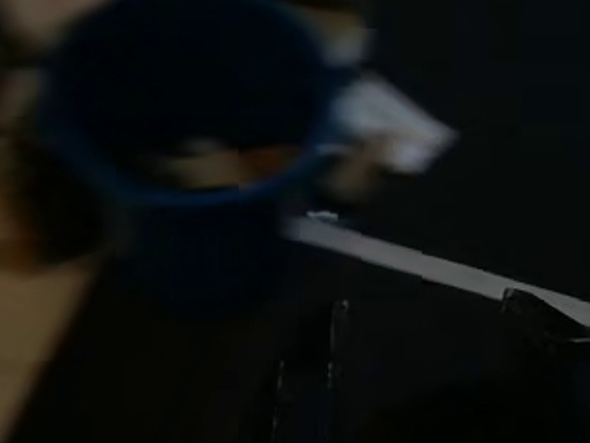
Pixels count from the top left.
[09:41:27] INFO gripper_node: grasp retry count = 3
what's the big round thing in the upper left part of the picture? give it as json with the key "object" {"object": "blue bucket"}
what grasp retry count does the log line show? the log shows a grasp retry count of 3.
Which one is more in the foreground, the surface at column 132, row 21 or the blue bucket near column 186, row 123? the surface at column 132, row 21
How far does the camera sit from the surface at column 422, row 245? ~94.7 cm
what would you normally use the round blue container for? holding or carrying things
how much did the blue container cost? i can't tell its price from the photo.
Find the distance between the surface at column 401, row 138 and the camera. ~103.4 cm
Which is farther away in this picture, the surface at column 413, row 256 or the surface at column 12, row 207? the surface at column 413, row 256
